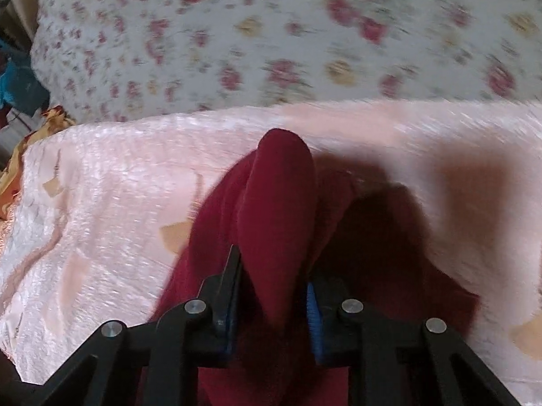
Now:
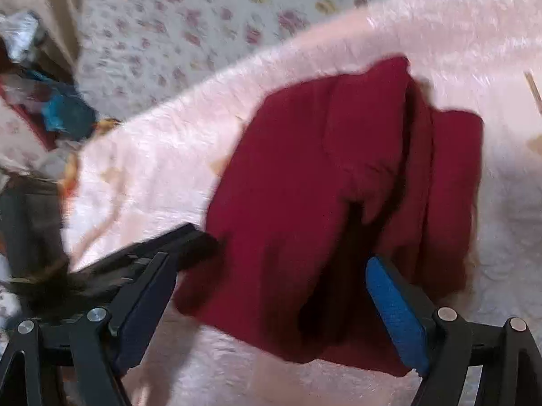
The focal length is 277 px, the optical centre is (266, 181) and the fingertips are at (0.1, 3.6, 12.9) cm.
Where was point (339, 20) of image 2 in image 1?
[353, 104]
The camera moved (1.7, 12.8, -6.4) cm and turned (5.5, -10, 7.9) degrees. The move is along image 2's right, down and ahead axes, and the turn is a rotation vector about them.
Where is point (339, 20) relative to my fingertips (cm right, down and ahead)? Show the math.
In image 1: (353, 104)
Lens distortion: too large to triangulate
Depth ~ 25.4 cm
Right of the camera ~ 7.9 cm
Down from the camera ~ -17.3 cm
Offset = (right, down, depth) - fingertips = (7.9, -17.3, 25.4) - (0.1, 3.6, 12.9) = (7.8, -20.9, 12.5) cm
Would the fingertips close on that exact spot? no
